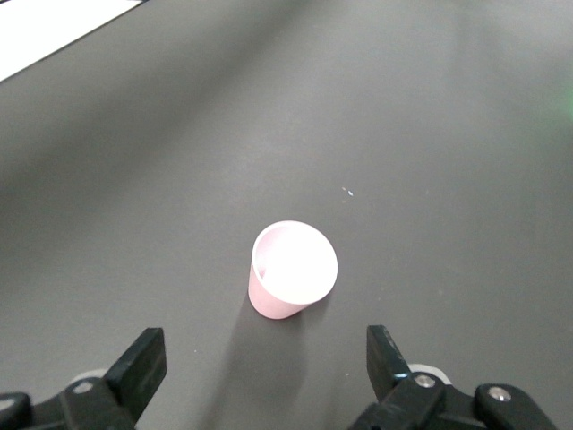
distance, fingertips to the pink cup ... 7.2 in.
